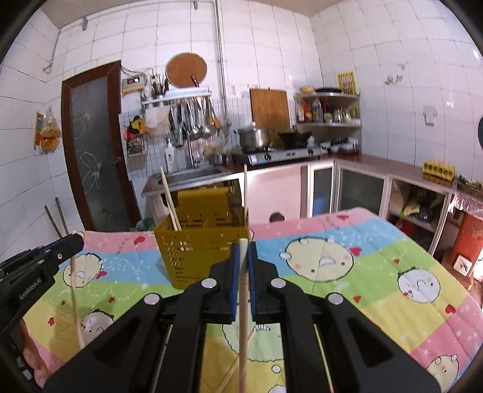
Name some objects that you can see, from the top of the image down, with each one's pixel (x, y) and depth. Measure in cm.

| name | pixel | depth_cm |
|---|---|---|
| round wooden cutting board | [180, 69] | 128.3 |
| rectangular wooden cutting board | [270, 108] | 171.8 |
| condiment bottle | [300, 109] | 182.7 |
| condiment bottle | [307, 111] | 181.0 |
| condiment bottle | [326, 111] | 172.7 |
| condiment bottle | [317, 116] | 174.9 |
| metal ladle | [210, 122] | 149.4 |
| metal ladle | [207, 132] | 149.5 |
| metal ladle | [195, 133] | 142.7 |
| silver cooking pot | [252, 137] | 135.2 |
| black wok | [290, 140] | 150.9 |
| gas stove | [269, 156] | 131.1 |
| metal sink | [201, 173] | 129.3 |

